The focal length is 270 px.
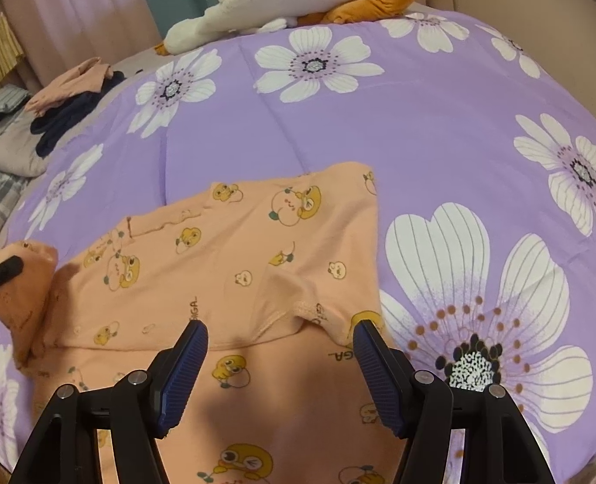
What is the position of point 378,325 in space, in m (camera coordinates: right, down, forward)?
(0.045, 0.047, 0.142)

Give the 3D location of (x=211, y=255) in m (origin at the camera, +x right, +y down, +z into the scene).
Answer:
(-0.068, 0.011, 0.205)

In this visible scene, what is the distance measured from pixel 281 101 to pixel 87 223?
328mm

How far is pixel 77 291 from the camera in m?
0.21

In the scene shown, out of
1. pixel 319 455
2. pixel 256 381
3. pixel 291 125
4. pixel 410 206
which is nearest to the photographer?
pixel 319 455

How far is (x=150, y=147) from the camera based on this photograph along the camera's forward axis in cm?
36.5

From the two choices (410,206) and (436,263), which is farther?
(410,206)

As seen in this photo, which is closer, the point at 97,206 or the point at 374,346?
the point at 374,346

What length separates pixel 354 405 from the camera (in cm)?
12.4

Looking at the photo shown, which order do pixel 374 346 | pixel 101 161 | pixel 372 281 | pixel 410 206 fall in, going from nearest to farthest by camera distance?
pixel 374 346
pixel 372 281
pixel 410 206
pixel 101 161

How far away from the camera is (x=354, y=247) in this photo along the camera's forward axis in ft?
0.60

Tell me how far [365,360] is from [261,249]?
0.13 meters

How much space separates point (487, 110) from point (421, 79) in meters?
0.12

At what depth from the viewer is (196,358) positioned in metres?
0.09

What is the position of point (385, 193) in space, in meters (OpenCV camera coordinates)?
(0.073, -0.041, 0.215)

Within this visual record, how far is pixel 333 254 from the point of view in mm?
179

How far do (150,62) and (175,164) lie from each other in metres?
0.73

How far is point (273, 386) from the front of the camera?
138 mm

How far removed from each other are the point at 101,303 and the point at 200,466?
0.561 ft

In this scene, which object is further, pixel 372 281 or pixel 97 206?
pixel 97 206

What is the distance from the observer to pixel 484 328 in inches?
5.27

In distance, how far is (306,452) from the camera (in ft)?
0.37

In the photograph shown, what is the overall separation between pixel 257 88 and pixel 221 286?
0.36 metres
